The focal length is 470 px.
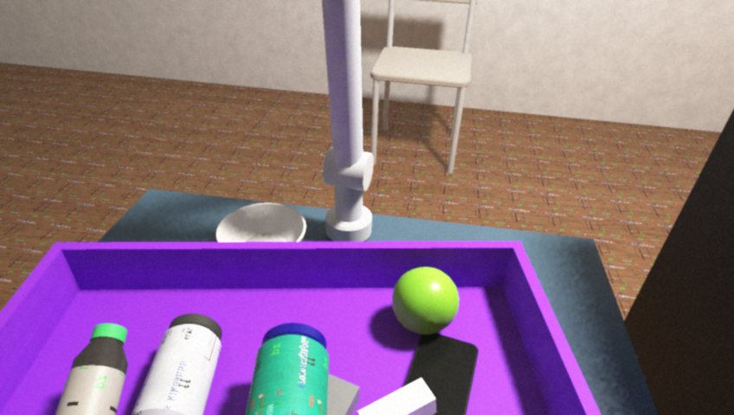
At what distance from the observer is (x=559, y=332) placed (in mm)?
494

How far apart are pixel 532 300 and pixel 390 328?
174mm

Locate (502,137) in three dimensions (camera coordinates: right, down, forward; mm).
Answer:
(749, -385, 2573)

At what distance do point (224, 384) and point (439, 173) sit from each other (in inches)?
72.68

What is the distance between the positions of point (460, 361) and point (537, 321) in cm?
9.9

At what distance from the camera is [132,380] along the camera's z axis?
516mm

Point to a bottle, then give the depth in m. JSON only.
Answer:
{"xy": [96, 374], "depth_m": 0.411}

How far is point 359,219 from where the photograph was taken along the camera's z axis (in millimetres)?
713

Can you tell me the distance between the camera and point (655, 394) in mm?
717

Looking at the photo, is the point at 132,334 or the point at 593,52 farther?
the point at 593,52

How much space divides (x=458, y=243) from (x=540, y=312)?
0.136 m

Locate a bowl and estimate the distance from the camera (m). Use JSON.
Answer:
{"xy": [262, 224], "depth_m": 0.732}

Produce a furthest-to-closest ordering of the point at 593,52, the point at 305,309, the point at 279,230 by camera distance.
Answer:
1. the point at 593,52
2. the point at 279,230
3. the point at 305,309

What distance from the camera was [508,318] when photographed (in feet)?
1.971

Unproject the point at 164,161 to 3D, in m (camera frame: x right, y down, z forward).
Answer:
(-0.993, -0.227, 2.287)

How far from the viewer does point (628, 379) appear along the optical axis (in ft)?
1.754

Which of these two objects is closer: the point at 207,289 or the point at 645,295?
the point at 207,289

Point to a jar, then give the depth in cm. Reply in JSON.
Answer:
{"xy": [290, 373], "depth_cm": 41.7}

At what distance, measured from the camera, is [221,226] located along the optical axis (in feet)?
2.240

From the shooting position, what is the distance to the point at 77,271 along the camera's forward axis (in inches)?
23.79
